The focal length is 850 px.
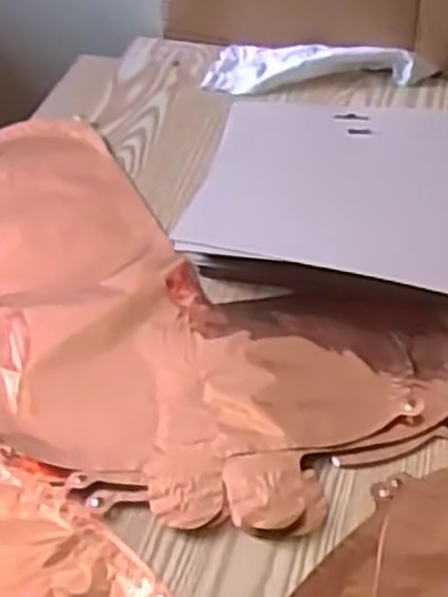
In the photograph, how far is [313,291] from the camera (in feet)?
1.90

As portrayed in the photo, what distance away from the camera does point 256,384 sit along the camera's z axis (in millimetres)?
519

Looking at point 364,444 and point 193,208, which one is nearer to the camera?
point 364,444

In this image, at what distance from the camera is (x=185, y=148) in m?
0.72

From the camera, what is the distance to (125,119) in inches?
29.88

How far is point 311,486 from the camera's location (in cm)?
46.8

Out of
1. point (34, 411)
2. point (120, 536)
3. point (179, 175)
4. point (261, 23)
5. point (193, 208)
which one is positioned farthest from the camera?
point (261, 23)

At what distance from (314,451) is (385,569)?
3.07 inches

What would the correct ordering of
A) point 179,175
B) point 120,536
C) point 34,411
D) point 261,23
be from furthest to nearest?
point 261,23
point 179,175
point 34,411
point 120,536

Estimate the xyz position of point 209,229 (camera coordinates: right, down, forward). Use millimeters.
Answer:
(-10, -48, 588)

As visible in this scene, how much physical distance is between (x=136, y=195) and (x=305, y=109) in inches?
5.99

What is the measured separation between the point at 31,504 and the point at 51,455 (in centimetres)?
3.3

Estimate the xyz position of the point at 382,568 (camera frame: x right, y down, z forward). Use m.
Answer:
(0.078, 0.134, 0.429)

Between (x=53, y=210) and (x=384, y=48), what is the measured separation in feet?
1.09

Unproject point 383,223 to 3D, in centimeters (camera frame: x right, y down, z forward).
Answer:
(11.2, -5.3, 59.5)

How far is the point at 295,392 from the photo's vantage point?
1.676ft

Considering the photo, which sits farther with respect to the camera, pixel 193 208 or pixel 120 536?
pixel 193 208

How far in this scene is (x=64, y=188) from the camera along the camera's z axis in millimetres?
689

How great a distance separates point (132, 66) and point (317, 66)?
0.592ft

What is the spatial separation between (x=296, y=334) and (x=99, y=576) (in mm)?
198

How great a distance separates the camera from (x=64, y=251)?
628mm

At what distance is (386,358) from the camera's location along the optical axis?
52.6 cm
